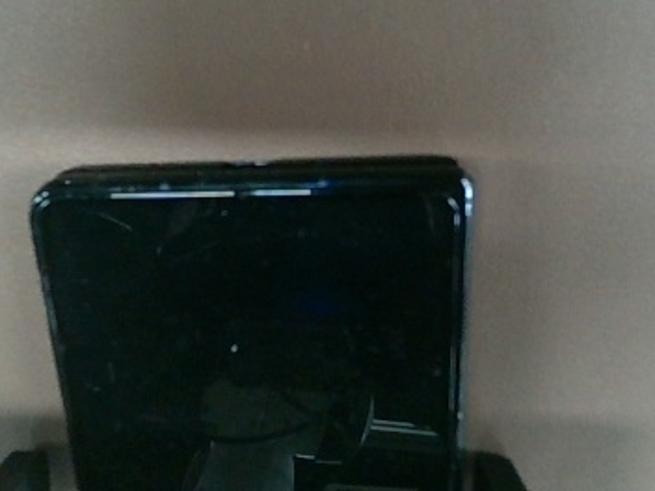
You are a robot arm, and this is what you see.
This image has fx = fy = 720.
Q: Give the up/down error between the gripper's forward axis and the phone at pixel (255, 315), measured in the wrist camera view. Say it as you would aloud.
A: up by five centimetres
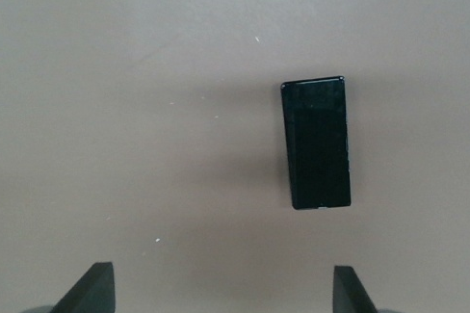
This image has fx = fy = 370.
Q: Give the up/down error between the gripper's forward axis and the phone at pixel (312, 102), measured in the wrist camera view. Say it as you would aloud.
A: up by seven centimetres
